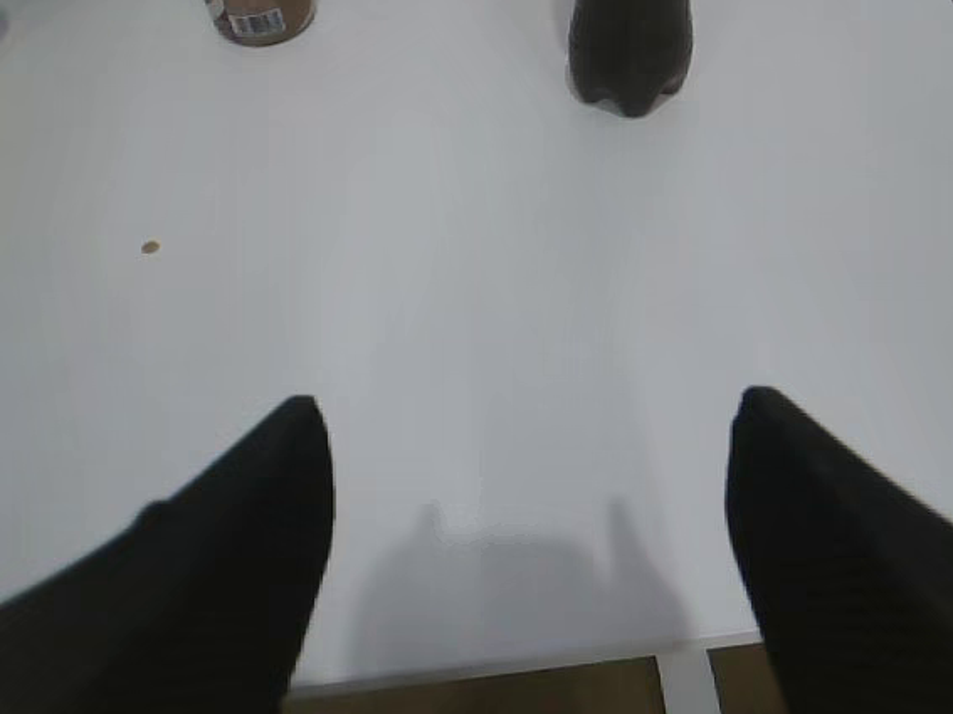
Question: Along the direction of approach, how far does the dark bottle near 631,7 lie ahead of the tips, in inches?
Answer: The forward offset of the dark bottle near 631,7 from the gripper's fingertips along the approach axis is 10.4 inches.

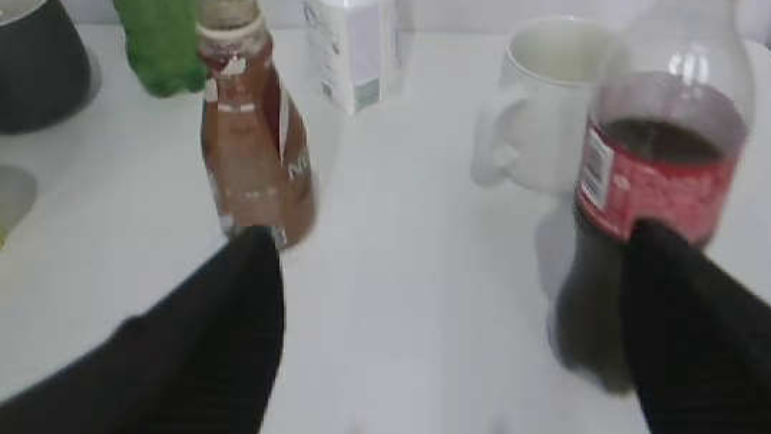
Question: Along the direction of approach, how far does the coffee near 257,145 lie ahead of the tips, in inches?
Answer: The forward offset of the coffee near 257,145 from the gripper's fingertips along the approach axis is 8.6 inches.

